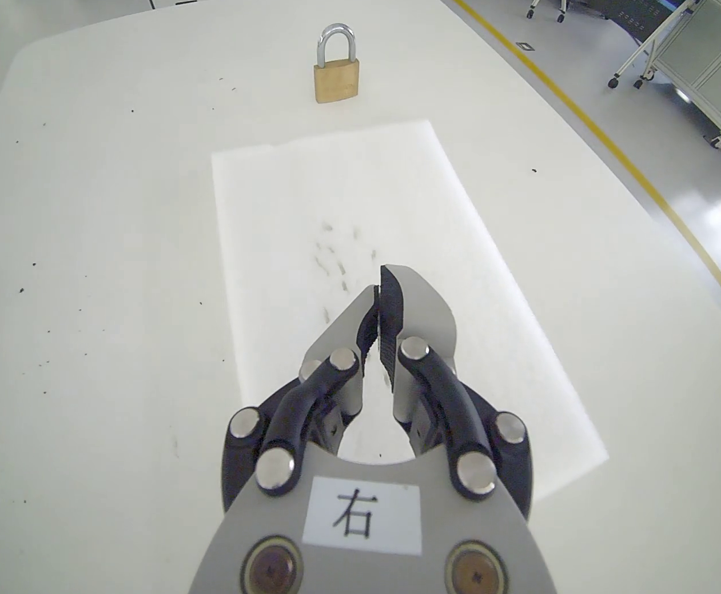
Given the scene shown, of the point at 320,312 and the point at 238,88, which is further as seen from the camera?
the point at 238,88

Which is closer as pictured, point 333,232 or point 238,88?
point 333,232

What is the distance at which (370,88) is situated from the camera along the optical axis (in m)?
0.27

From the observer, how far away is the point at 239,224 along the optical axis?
20.0 centimetres

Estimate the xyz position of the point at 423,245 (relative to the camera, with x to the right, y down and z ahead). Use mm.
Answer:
(48, -39, 201)

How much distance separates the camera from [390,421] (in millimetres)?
156

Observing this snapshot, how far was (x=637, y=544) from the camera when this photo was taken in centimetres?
13.8

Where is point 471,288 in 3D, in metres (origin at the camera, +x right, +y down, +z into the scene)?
(0.079, -0.007, 0.191)

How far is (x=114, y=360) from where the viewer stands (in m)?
0.16

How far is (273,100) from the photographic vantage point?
10.07 inches

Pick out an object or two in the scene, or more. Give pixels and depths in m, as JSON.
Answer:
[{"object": "padlock", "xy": [336, 72], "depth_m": 0.243}]

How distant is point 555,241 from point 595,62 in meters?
2.94

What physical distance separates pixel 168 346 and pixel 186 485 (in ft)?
0.26

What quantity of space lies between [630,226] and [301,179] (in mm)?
297

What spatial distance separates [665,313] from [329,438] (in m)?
0.28

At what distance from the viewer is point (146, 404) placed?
0.510 ft

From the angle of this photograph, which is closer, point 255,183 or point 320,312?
point 320,312

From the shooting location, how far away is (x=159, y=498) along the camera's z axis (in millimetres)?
139
